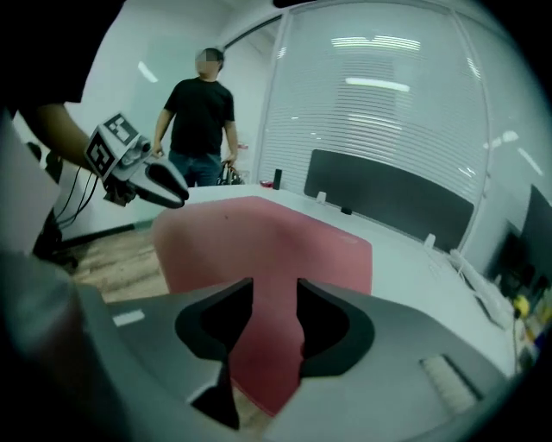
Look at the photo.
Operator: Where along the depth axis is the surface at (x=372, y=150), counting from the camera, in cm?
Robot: Approximately 45.1 cm.
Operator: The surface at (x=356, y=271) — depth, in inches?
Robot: 7.6 in, roughly.
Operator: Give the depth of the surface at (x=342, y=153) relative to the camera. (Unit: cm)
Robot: The surface at (x=342, y=153) sits about 52.9 cm away.
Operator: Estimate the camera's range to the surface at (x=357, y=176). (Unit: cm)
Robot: Maybe 48.6 cm.
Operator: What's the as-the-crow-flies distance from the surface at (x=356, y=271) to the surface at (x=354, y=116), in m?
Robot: 0.640 m or so.
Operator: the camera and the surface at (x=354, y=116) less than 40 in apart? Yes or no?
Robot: Yes
